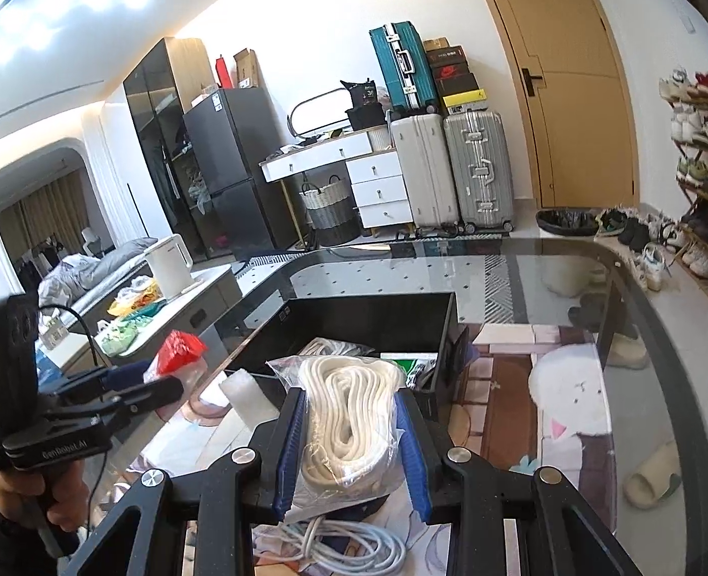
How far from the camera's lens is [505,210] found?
165.7 cm

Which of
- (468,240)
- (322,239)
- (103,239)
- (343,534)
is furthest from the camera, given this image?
(103,239)

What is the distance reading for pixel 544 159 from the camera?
1787 millimetres

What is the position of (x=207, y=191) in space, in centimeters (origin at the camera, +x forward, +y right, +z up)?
(246.1, -129.1, 88.8)

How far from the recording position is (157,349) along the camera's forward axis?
32.98 inches

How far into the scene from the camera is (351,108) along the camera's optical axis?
174.2 centimetres

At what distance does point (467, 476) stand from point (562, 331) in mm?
292

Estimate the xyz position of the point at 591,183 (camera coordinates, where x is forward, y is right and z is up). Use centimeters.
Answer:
(170.7, 175.0, 83.3)

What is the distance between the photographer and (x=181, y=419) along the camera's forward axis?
30.1 centimetres

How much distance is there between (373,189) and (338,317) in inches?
69.35

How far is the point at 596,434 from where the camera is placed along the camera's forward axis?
16.4 centimetres

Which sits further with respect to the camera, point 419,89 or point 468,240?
point 419,89

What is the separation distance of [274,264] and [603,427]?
89.23 inches

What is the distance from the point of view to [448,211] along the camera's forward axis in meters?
1.821

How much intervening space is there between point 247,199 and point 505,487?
8.150ft

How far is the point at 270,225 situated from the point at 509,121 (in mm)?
1954

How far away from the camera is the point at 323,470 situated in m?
0.098

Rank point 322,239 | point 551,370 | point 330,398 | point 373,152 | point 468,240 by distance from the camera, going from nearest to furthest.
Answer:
point 330,398
point 551,370
point 468,240
point 373,152
point 322,239

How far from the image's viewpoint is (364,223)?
2093 millimetres

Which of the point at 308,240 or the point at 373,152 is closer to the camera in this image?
the point at 373,152

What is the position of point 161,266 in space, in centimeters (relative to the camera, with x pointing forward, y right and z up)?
(104.0, -74.7, 10.4)

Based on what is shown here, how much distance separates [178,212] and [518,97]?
310.6 cm
